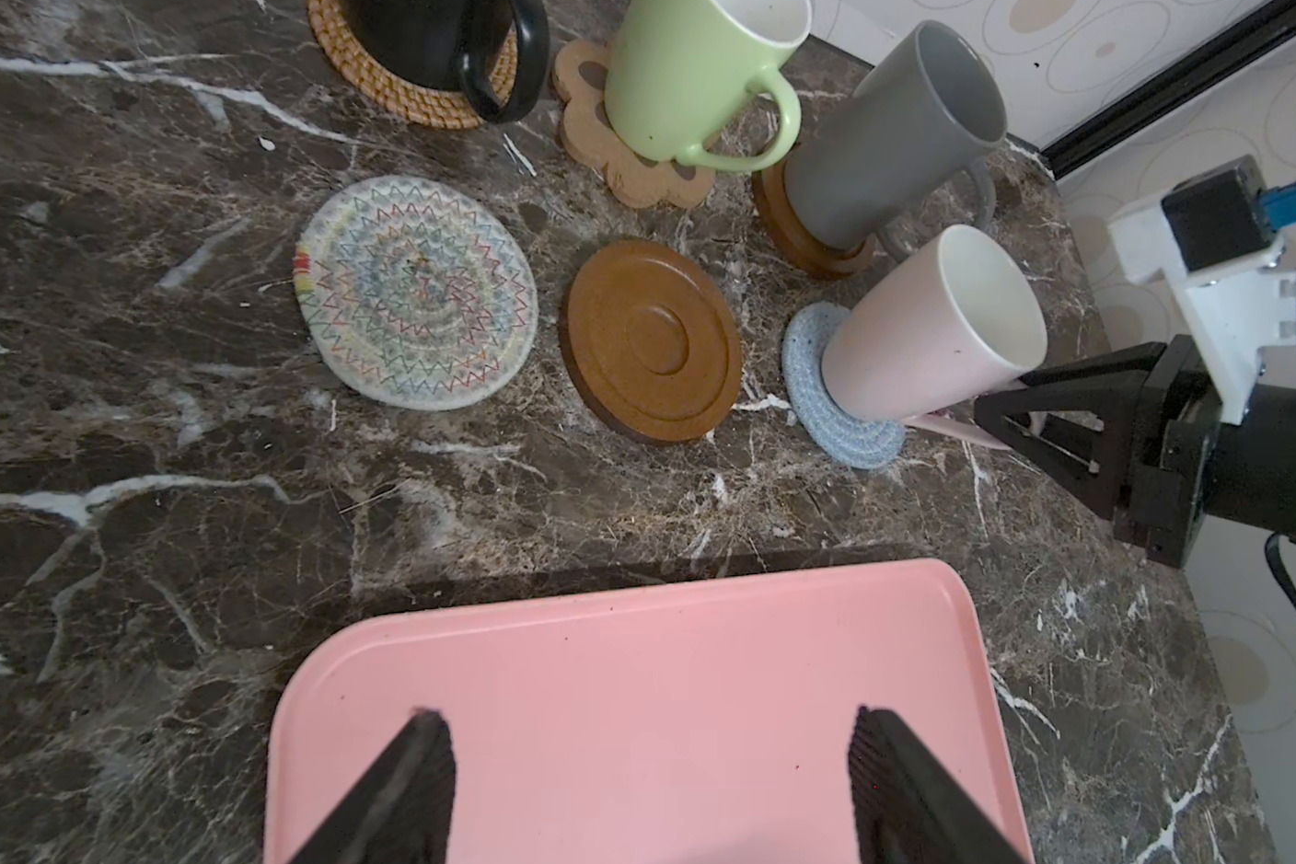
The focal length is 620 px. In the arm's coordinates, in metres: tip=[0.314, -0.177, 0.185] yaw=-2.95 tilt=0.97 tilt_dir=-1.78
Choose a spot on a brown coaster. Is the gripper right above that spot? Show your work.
Brown coaster: pixel (650, 331)
Spot straight below the gripper: (415, 713)
Error right in the image ~ 0.098 m
Error up in the image ~ 0.175 m
Image right, in the arm's axes = (cos(yaw), sin(yaw)) = (cos(-2.95), sin(-2.95)) = (-0.982, -0.190)
Image up, in the arm's axes = (-sin(yaw), cos(yaw)) = (0.190, -0.982)
Move = error right * image right + error up * image up = 0.098 * (-0.982, -0.190) + 0.175 * (0.190, -0.982) = (-0.063, -0.190) m
New position = tip + move = (0.314, -0.177) + (-0.063, -0.190) = (0.251, -0.367) m
Length of the move = sqrt((-0.063)**2 + (-0.190)**2) = 0.200 m
Lined up (within 0.02 m)? 0.200 >= 0.02, so no
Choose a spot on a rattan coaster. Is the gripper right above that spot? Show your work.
Rattan coaster: pixel (422, 105)
Spot straight below the gripper: (415, 713)
Error right in the image ~ -0.034 m
Error up in the image ~ 0.259 m
Image right, in the arm's axes = (cos(yaw), sin(yaw)) = (cos(-2.95), sin(-2.95)) = (-0.982, -0.190)
Image up, in the arm's axes = (-sin(yaw), cos(yaw)) = (0.190, -0.982)
Move = error right * image right + error up * image up = -0.034 * (-0.982, -0.190) + 0.259 * (0.190, -0.982) = (0.083, -0.248) m
New position = tip + move = (0.314, -0.177) + (0.083, -0.248) = (0.397, -0.425) m
Length of the move = sqrt(0.083**2 + (-0.248)**2) = 0.262 m
Lined up (within 0.02 m)? 0.262 >= 0.02, so no
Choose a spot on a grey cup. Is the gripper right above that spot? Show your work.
Grey cup: pixel (919, 124)
Spot straight below the gripper: (415, 713)
Error right in the image ~ 0.212 m
Error up in the image ~ 0.278 m
Image right, in the arm's axes = (cos(yaw), sin(yaw)) = (cos(-2.95), sin(-2.95)) = (-0.982, -0.190)
Image up, in the arm's axes = (-sin(yaw), cos(yaw)) = (0.190, -0.982)
Move = error right * image right + error up * image up = 0.212 * (-0.982, -0.190) + 0.278 * (0.190, -0.982) = (-0.155, -0.313) m
New position = tip + move = (0.314, -0.177) + (-0.155, -0.313) = (0.159, -0.490) m
Length of the move = sqrt((-0.155)**2 + (-0.313)**2) = 0.349 m
Lined up (within 0.02 m)? 0.349 >= 0.02, so no
